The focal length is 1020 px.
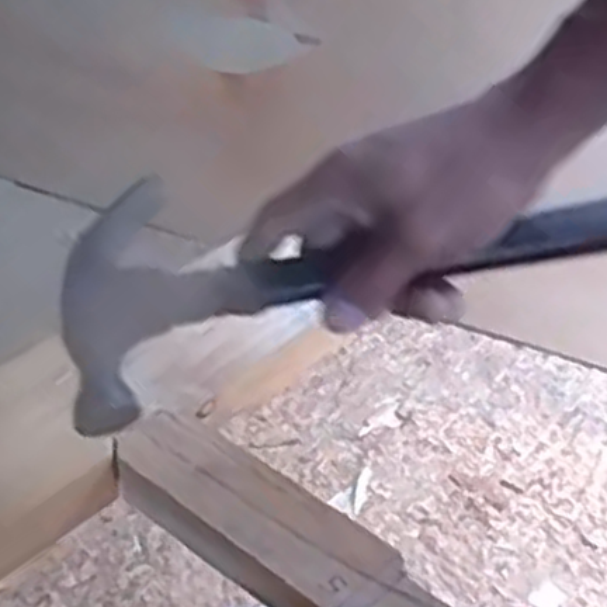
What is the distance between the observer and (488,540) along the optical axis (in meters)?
1.147

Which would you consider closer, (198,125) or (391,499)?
(391,499)

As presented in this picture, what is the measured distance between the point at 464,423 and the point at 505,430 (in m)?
0.052

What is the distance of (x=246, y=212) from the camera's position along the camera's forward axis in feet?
4.896

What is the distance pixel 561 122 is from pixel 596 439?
939 millimetres

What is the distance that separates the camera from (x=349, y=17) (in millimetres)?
1422

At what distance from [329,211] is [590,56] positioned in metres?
0.126

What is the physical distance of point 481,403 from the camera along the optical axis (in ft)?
4.368

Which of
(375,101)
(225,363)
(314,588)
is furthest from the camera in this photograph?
(375,101)

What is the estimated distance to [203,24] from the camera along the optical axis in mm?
1384

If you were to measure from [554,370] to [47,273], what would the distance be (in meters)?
0.811

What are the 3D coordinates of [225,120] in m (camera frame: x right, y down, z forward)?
(-0.111, -0.262, 1.442)

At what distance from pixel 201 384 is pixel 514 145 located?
250 millimetres

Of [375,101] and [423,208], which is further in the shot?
[375,101]

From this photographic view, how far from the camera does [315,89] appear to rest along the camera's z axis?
4.787 ft

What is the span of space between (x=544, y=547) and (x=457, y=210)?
818 mm

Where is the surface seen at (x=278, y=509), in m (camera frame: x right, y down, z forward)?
(-0.012, 0.102, 0.507)

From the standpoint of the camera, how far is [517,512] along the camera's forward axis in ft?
3.863

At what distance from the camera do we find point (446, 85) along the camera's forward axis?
4.335ft

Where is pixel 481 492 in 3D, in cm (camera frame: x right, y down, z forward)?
(21.0, 22.3, 120.6)

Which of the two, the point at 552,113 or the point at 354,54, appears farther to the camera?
the point at 354,54

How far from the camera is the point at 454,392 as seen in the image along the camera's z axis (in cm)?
135.0

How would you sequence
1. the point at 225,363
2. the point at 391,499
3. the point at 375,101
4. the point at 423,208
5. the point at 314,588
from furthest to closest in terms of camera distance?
the point at 375,101
the point at 391,499
the point at 225,363
the point at 314,588
the point at 423,208
